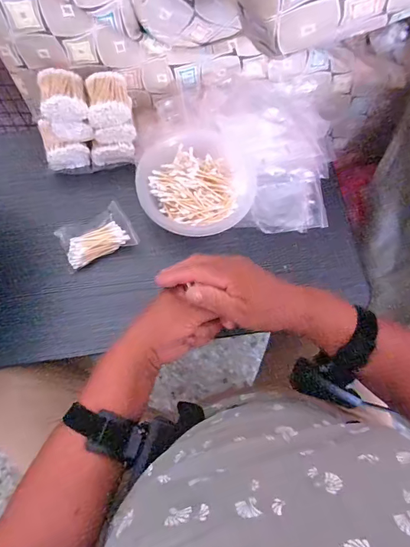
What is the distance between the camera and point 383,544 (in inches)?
7.62

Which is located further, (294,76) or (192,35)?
(294,76)

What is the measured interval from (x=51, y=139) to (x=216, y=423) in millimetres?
447

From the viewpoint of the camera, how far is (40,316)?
48.7cm

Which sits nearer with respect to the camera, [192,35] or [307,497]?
[307,497]

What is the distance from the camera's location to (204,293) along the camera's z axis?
349 millimetres

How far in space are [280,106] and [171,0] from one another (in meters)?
0.218

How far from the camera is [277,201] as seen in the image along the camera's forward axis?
22.09 inches

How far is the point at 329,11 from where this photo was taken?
0.336 meters

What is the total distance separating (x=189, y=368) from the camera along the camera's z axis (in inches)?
37.77

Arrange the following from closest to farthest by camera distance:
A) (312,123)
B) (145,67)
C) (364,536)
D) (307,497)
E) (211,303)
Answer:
1. (364,536)
2. (307,497)
3. (211,303)
4. (145,67)
5. (312,123)

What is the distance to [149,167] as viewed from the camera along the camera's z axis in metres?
0.521

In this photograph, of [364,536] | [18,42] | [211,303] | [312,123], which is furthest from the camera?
[312,123]

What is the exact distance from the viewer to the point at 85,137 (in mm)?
526

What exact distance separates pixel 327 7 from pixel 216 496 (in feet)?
1.382

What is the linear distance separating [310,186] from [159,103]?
0.899 ft

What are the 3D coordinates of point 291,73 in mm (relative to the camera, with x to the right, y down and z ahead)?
(137, -316, 564)

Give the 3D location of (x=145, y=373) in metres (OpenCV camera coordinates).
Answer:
(-0.062, 0.103, 0.368)

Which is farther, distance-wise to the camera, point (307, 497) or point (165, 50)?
point (165, 50)

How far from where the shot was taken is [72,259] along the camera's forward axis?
507mm

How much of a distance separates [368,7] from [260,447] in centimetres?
40.9

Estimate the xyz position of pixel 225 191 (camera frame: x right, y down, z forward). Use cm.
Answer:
(3.1, -12.2, 53.0)

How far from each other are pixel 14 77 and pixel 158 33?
21.7cm
